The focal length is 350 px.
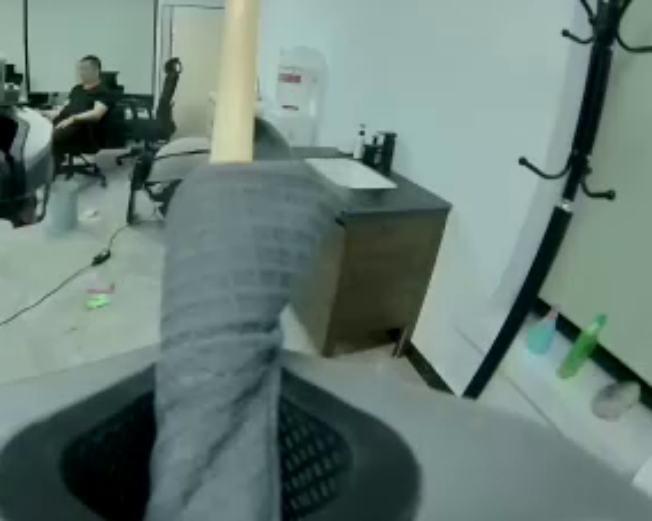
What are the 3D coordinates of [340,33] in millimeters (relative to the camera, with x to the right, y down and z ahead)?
(159, -1322, 1814)

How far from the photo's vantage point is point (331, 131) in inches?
82.99

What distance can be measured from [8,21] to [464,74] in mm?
4939

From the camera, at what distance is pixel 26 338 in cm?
115.8

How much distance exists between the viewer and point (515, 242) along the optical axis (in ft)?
3.871

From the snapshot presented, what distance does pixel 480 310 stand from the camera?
4.425ft

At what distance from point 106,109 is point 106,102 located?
3.73 inches

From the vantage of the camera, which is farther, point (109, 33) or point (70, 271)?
point (109, 33)

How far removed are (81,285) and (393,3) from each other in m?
2.135

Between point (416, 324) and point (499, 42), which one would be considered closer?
point (499, 42)

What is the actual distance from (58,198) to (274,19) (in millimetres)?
2426

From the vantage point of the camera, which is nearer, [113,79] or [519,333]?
[519,333]

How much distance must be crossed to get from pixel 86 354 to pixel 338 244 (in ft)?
3.627

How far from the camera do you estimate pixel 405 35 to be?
1.399 m

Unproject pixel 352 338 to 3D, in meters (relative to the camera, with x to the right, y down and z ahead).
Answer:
(0.113, 0.322, 1.515)

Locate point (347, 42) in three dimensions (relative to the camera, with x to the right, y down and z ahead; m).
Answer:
(0.190, -1.232, 1.789)

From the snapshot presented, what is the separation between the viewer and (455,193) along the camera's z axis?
137.5cm

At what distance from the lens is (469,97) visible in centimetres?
120.9

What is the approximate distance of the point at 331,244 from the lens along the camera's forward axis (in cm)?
127.0

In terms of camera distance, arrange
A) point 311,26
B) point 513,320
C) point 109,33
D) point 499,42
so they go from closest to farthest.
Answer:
1. point 499,42
2. point 513,320
3. point 311,26
4. point 109,33

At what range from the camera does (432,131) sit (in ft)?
4.625

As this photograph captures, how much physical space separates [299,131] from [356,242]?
133.3 centimetres

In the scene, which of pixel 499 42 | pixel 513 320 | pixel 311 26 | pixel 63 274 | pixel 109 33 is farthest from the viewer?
pixel 109 33
